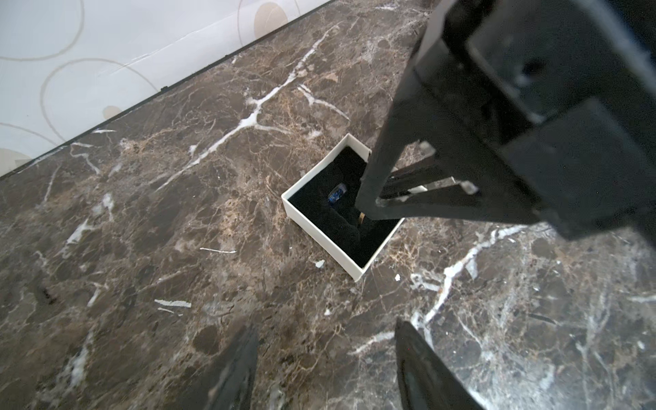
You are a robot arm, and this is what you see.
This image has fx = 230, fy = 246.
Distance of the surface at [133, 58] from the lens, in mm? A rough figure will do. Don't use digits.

Two hundred forty-six millimetres.

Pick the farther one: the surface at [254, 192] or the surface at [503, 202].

The surface at [254, 192].

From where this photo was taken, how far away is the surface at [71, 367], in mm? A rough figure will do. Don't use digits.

One hundred forty-three millimetres.

